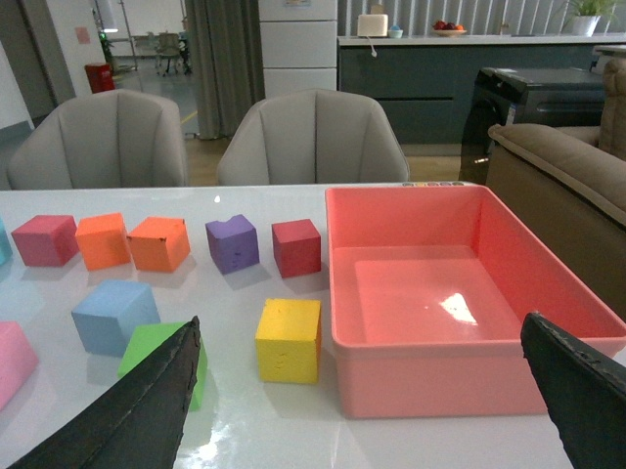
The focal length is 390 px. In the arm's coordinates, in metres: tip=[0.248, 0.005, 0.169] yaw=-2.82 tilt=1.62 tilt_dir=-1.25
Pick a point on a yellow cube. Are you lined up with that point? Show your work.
Yellow cube: pixel (289, 340)
Going straight down, the gripper lands: below the picture
Error right in the picture: about -0.039 m
Error up in the picture: about 0.207 m
Picture right, in the arm's axes = (cos(yaw), sin(yaw)) = (cos(-2.82), sin(-2.82)) = (-0.949, -0.316)
Picture up, in the arm's axes = (-sin(yaw), cos(yaw)) = (0.316, -0.949)
Move = error right * picture right + error up * picture up = -0.039 * (-0.949, -0.316) + 0.207 * (0.316, -0.949) = (0.102, -0.184) m
Goal = tip + move = (0.248, 0.005) + (0.102, -0.184) = (0.350, -0.179) m
Distance to move = sqrt(0.102^2 + (-0.184)^2) = 0.210 m
Lined up (within 0.02 m)? 0.210 >= 0.02, so no
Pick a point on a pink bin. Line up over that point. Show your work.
Pink bin: pixel (430, 375)
Going straight down, the gripper lands: below the picture
Error right in the picture: about 0.084 m
Error up in the picture: about 0.161 m
Picture right, in the arm's axes = (cos(yaw), sin(yaw)) = (cos(-2.82), sin(-2.82)) = (-0.949, -0.316)
Picture up, in the arm's axes = (-sin(yaw), cos(yaw)) = (0.316, -0.949)
Move = error right * picture right + error up * picture up = 0.084 * (-0.949, -0.316) + 0.161 * (0.316, -0.949) = (-0.029, -0.179) m
Goal = tip + move = (0.248, 0.005) + (-0.029, -0.179) = (0.219, -0.174) m
Distance to move = sqrt((-0.029)^2 + (-0.179)^2) = 0.181 m
Lined up to begin with (within 0.02 m)? 0.181 >= 0.02, so no
